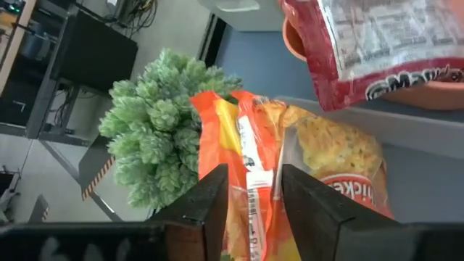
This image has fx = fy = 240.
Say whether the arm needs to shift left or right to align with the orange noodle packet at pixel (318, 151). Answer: Right!
